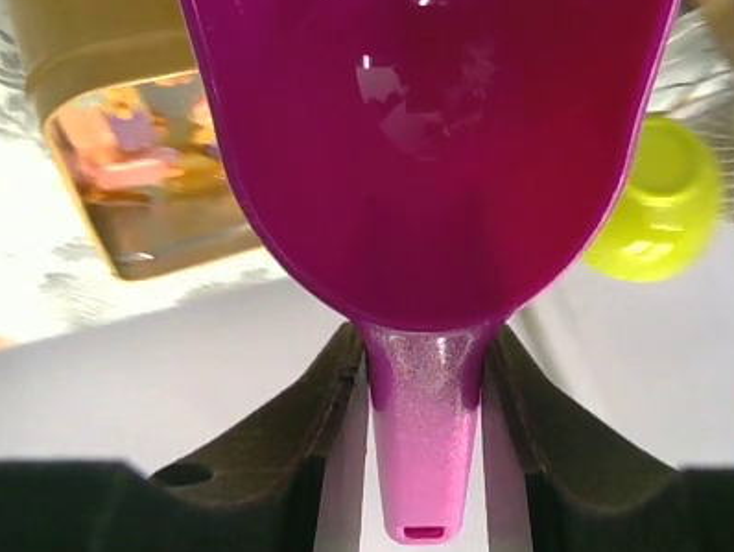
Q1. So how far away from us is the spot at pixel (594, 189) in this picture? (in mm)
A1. The camera is 108mm from the spot at pixel (594, 189).

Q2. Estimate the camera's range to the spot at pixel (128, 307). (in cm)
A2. Around 59.7cm.

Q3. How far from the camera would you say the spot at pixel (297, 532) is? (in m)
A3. The depth is 0.066m.

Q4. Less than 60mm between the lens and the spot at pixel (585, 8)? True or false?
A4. false

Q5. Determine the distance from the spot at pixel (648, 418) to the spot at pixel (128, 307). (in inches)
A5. Roughly 22.1in.

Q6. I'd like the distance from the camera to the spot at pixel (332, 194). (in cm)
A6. Approximately 10.9cm.

